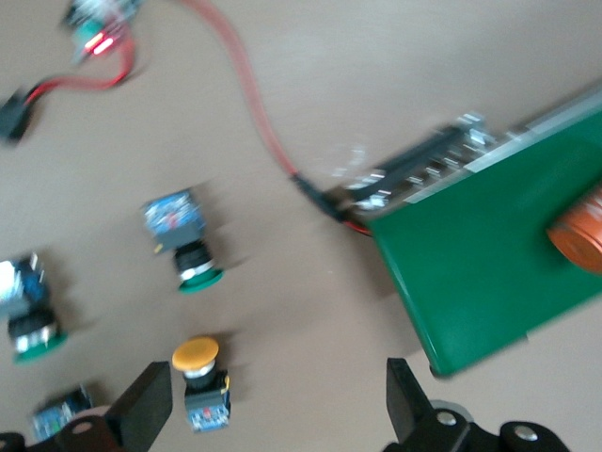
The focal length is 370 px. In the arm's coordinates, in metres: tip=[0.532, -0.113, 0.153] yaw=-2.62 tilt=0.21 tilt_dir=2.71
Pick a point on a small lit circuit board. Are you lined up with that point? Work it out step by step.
Small lit circuit board: pixel (99, 38)
Spot straight below the gripper: (269, 255)
Error right in the picture ≈ -0.113 m
Error up in the picture ≈ 0.172 m
Picture right, in the arm's axes = (cos(yaw), sin(yaw)) = (cos(-2.62), sin(-2.62)) = (-0.867, -0.498)
Picture up, in the arm's axes = (-sin(yaw), cos(yaw)) = (0.498, -0.867)
Move = error right × picture right + error up × picture up = -0.113 × (-0.867, -0.498) + 0.172 × (0.498, -0.867) = (0.184, -0.093) m
New position = tip + move = (0.532, -0.113) + (0.184, -0.093) = (0.716, -0.206) m
Length of the move = √(0.184² + (-0.093)²) = 0.206 m
Lined up (within 0.02 m)? 0.206 ≥ 0.02, so no
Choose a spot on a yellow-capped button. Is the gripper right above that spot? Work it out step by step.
Yellow-capped button: pixel (198, 381)
Spot straight below the gripper: (269, 255)
Error right in the picture ≈ -0.066 m
Error up in the picture ≈ -0.098 m
Picture right, in the arm's axes = (cos(yaw), sin(yaw)) = (cos(-2.62), sin(-2.62)) = (-0.867, -0.498)
Picture up, in the arm's axes = (-sin(yaw), cos(yaw)) = (0.498, -0.867)
Move = error right × picture right + error up × picture up = -0.066 × (-0.867, -0.498) + (-0.098) × (0.498, -0.867) = (0.008, 0.118) m
New position = tip + move = (0.532, -0.113) + (0.008, 0.118) = (0.540, 0.005) m
Length of the move = √(0.008² + 0.118²) = 0.118 m
Lined up (within 0.02 m)? 0.118 ≥ 0.02, so no
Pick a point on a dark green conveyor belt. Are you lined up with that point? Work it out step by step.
Dark green conveyor belt: pixel (499, 254)
Spot straight below the gripper: (269, 255)
Error right in the picture ≈ 0.170 m
Error up in the picture ≈ 0.012 m
Picture right, in the arm's axes = (cos(yaw), sin(yaw)) = (cos(-2.62), sin(-2.62)) = (-0.867, -0.498)
Picture up, in the arm's axes = (-sin(yaw), cos(yaw)) = (0.498, -0.867)
Move = error right × picture right + error up × picture up = 0.170 × (-0.867, -0.498) + 0.012 × (0.498, -0.867) = (-0.141, -0.095) m
New position = tip + move = (0.532, -0.113) + (-0.141, -0.095) = (0.391, -0.208) m
Length of the move = √((-0.141)² + (-0.095)²) = 0.170 m
Lined up (within 0.02 m)? 0.170 ≥ 0.02, so no
